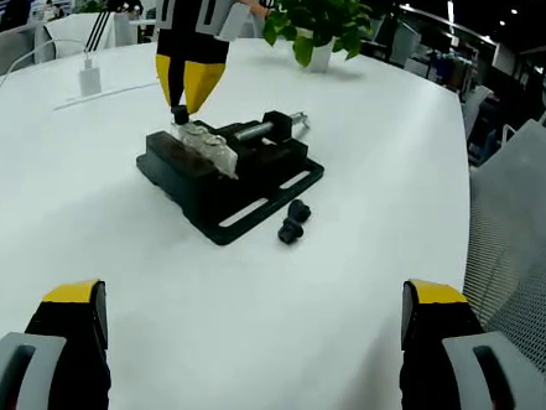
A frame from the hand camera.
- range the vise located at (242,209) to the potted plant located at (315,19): 0.686 m.
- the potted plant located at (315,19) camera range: 0.618 m.
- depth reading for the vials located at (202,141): 0.204 m.
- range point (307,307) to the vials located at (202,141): 0.149 m.
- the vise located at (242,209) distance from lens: 0.222 m.
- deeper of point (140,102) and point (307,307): Point (140,102).
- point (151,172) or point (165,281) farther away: Point (151,172).
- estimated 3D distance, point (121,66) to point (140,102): 0.328 m.
